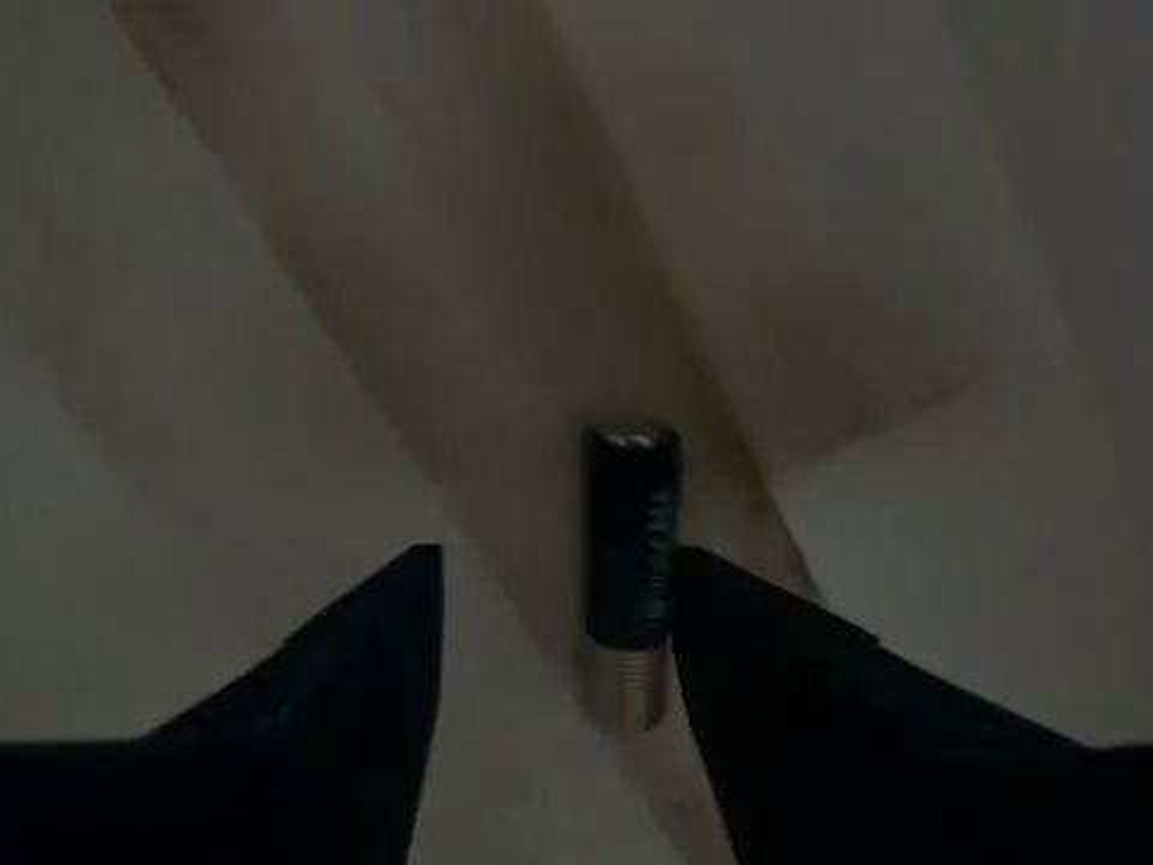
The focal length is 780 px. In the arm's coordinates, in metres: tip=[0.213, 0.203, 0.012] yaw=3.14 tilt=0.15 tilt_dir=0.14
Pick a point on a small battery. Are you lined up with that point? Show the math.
Small battery: at (632, 455)
Where the gripper would land: (567, 521)
Error right in the picture ≈ 0.009 m
Error up in the picture ≈ 0.014 m
Picture right, in the arm's axes = (cos(yaw), sin(yaw)) = (cos(3.14), sin(3.14)) = (-1.000, 0.002)
Picture up, in the arm's axes = (-sin(yaw), cos(yaw)) = (-0.002, -1.000)
Move = error right × picture right + error up × picture up = 0.009 × (-1.000, 0.002) + 0.014 × (-0.002, -1.000) = (-0.009, -0.014) m
Target = tip + move = (0.213, 0.203) + (-0.009, -0.014) = (0.204, 0.189) m
Length of the move = √((-0.009)² + (-0.014)²) = 0.017 m
Lined up (within 0.02 m)? 0.017 < 0.02, so yes
